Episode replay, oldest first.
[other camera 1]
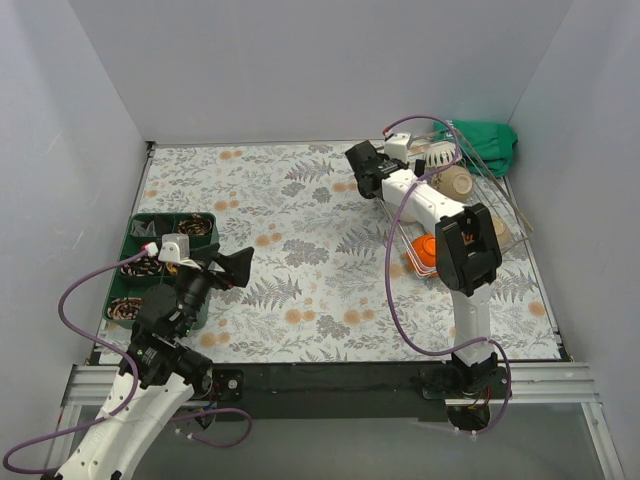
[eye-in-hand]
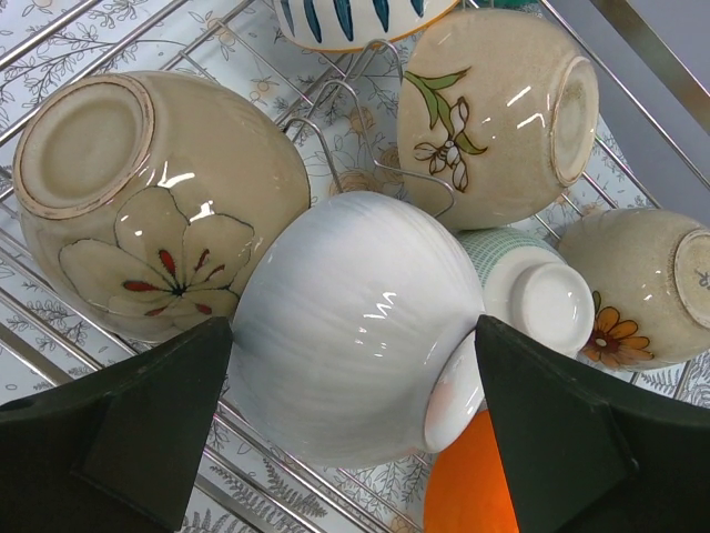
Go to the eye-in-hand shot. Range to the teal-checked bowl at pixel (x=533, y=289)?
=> 0.217 m
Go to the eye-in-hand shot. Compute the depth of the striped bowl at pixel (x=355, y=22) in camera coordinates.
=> 0.200 m
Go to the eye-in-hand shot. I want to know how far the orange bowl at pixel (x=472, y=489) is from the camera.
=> 0.221 m
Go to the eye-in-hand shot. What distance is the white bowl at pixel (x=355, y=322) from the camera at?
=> 0.138 m
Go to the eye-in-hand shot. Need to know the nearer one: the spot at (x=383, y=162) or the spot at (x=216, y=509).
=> the spot at (x=216, y=509)
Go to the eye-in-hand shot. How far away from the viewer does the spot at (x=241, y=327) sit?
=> 0.150 m
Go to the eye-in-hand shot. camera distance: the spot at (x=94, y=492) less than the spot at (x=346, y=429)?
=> yep
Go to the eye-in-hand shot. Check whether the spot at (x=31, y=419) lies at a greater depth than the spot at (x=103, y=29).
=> nope
